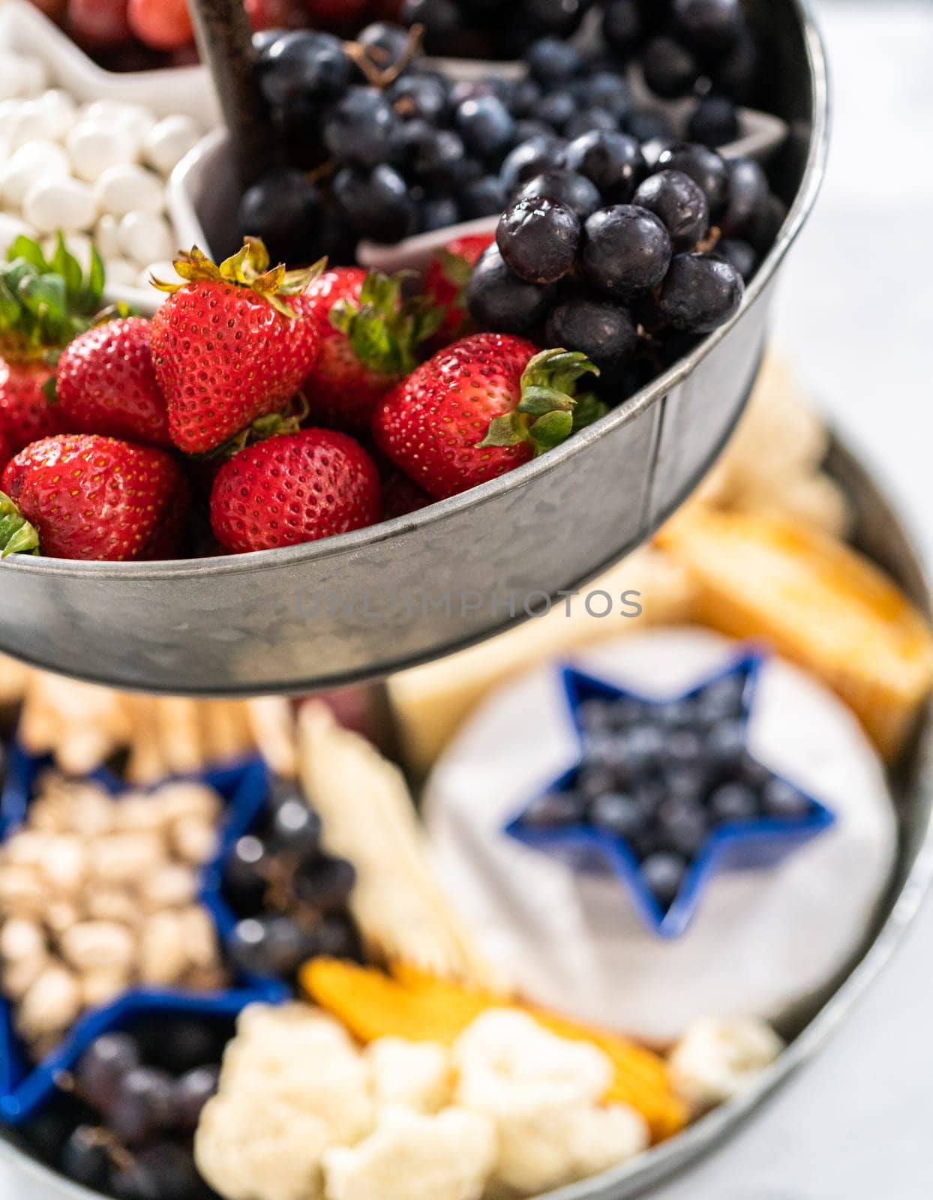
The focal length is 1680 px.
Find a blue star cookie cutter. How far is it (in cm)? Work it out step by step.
Position in the image: (661, 783)
Edges: (508, 823), (829, 809)
Apparent size = √((829 - 508)² + (823 - 809)²) = 321 px
True size ≈ 7.9 cm
Distance = focal length · true size / apparent size = 1680 · 7.9 / 321 = 41.3 cm
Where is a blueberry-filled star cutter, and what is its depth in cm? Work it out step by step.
Position in the image: (716, 845)
Edges: (532, 797), (829, 826)
Apparent size = √((829 - 532)² + (826 - 797)²) = 298 px
True size ≈ 7.2 cm
Distance = focal length · true size / apparent size = 1680 · 7.2 / 298 = 40.6 cm
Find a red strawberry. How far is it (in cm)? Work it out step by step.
Position in the image: (478, 411)
Edges: (380, 449), (594, 367)
Apparent size = √((594 - 380)² + (449 - 367)²) = 229 px
True size ≈ 4.1 cm
Distance = focal length · true size / apparent size = 1680 · 4.1 / 229 = 30.1 cm
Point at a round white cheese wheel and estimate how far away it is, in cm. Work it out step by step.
Position in the image: (598, 913)
Edges: (432, 838), (889, 870)
Apparent size = √((889 - 432)² + (870 - 838)²) = 458 px
True size ≈ 11.5 cm
Distance = focal length · true size / apparent size = 1680 · 11.5 / 458 = 42.2 cm
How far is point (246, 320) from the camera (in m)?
0.29
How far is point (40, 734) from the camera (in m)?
0.44
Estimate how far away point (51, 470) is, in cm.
29.6
